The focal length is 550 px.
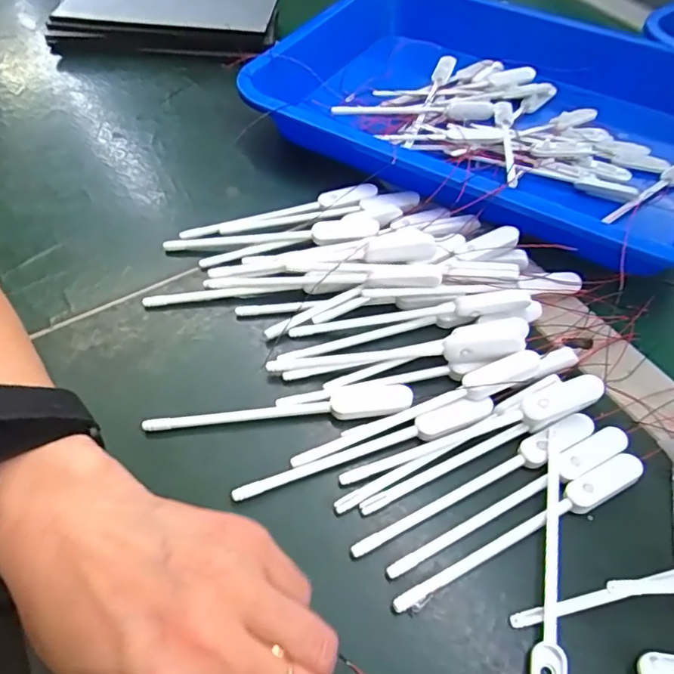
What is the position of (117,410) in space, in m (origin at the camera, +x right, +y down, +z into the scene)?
(-0.118, 0.040, 0.299)

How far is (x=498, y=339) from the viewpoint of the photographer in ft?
1.020

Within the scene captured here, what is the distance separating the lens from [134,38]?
513mm

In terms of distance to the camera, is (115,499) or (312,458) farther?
(312,458)

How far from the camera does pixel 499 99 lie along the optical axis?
48.0 centimetres

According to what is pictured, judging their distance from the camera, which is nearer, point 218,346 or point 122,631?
point 122,631

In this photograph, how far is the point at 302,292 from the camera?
0.351 metres

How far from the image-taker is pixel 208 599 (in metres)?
0.182

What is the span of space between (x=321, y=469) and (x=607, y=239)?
0.724ft

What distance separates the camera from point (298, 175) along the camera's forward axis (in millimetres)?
429

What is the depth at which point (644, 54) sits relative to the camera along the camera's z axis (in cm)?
47.7

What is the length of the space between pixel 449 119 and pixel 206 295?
0.251 meters

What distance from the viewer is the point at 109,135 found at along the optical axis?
45.3cm

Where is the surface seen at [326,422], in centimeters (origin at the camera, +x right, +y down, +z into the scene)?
(-0.6, 4.7, 30.5)

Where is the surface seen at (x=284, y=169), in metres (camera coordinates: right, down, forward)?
(-0.041, -0.131, 0.435)

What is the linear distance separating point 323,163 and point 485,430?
253mm

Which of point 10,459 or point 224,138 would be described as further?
point 224,138

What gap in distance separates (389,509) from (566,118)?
0.356 metres

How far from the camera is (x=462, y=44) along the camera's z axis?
538 millimetres

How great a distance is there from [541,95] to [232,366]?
0.362 meters

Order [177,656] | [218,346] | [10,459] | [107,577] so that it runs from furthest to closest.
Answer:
[218,346] > [10,459] > [107,577] > [177,656]

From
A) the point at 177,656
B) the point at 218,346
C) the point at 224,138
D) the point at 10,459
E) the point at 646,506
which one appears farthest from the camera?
the point at 224,138

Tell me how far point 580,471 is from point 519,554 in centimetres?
5.5
